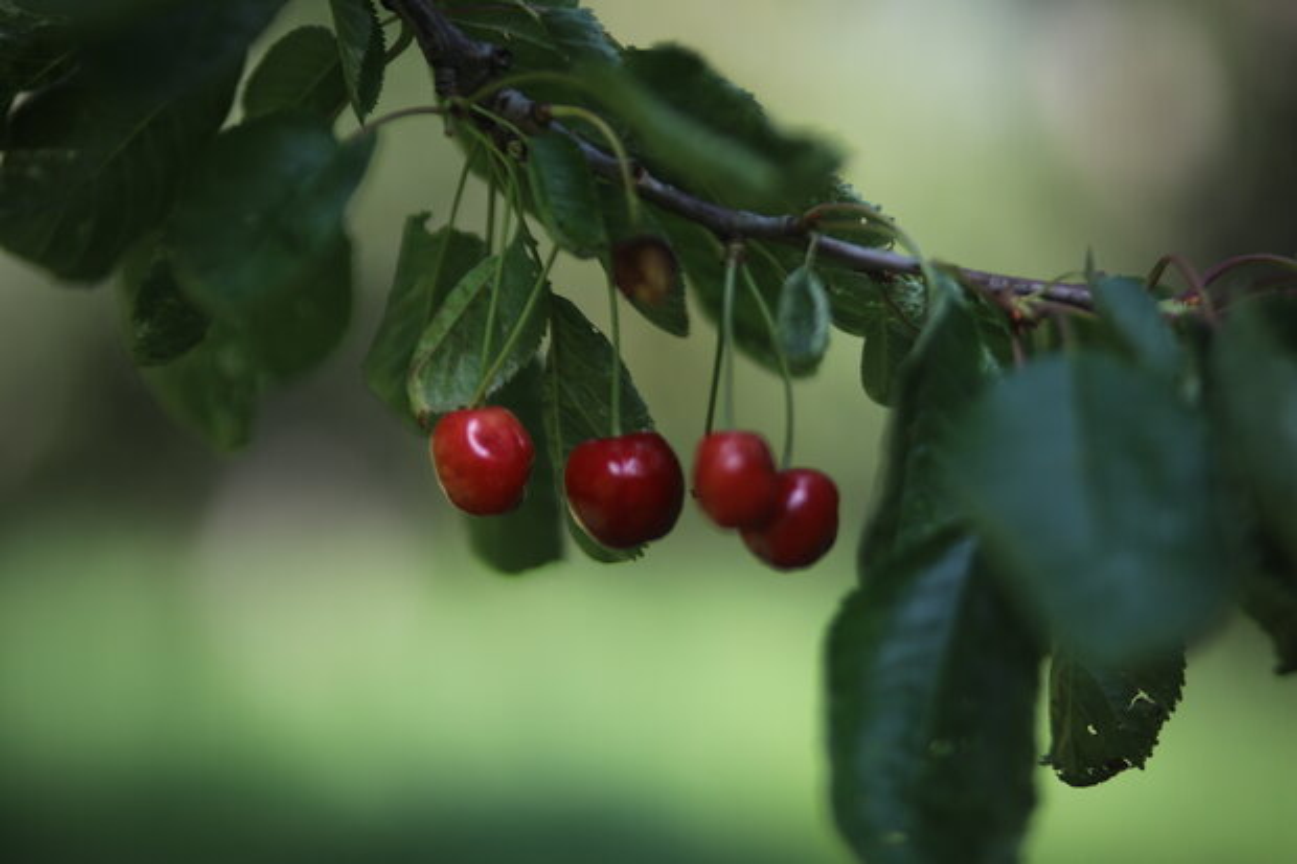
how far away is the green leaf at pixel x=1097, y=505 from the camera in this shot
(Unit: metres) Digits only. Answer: 0.301
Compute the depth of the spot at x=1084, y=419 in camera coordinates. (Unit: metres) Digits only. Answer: 0.311
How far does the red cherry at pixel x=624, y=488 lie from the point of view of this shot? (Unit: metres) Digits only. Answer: 0.397
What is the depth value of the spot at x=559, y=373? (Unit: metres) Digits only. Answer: 0.442
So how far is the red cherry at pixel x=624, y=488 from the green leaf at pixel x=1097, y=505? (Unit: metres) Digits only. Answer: 0.115
